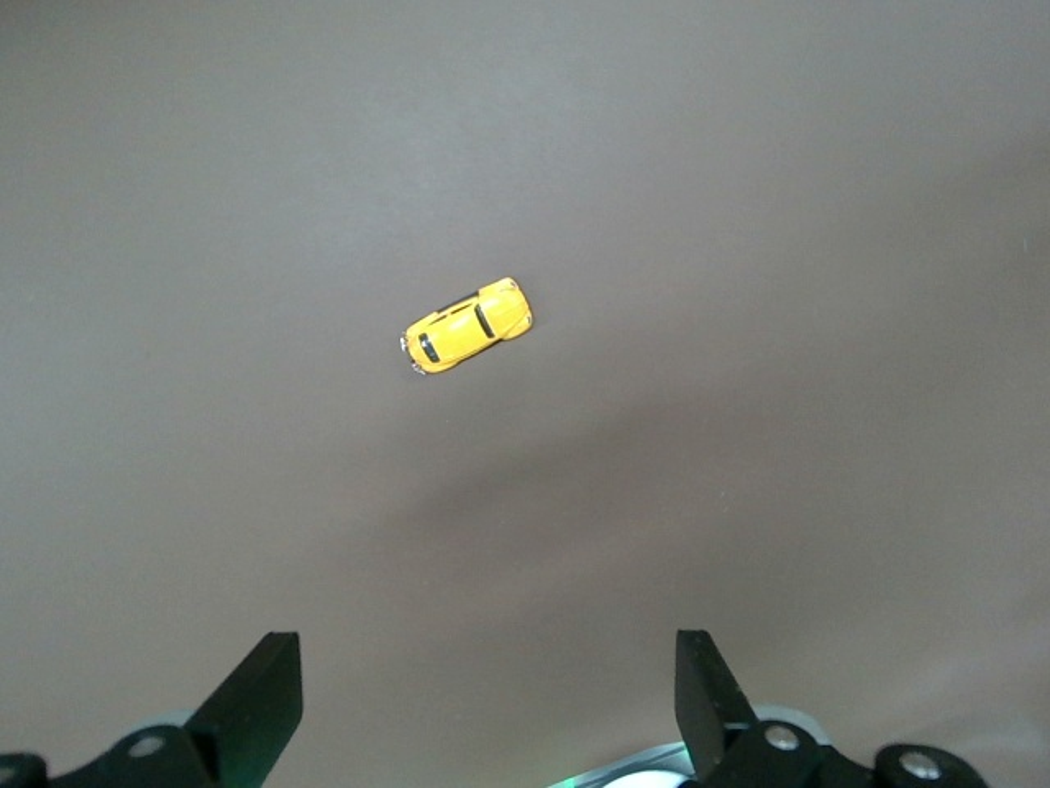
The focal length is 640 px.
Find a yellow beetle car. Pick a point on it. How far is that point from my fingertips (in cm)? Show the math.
Where the fingertips would meet: at (490, 641), depth: about 16.4 cm
Yellow beetle car: at (489, 316), depth: about 51.6 cm
Ahead = object depth - fingertip depth = 51.6 - 16.4 = 35.2 cm
Right of the fingertips: about -2.2 cm
Down from the fingertips: about -13.1 cm
Straight-line distance = sqrt(ahead^2 + right^2 + down^2) = sqrt(35.2^2 + (-2.2)^2 + (-13.1)^2) = 37.6 cm
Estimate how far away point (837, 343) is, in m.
0.563
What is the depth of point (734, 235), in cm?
53.5
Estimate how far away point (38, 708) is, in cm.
60.4
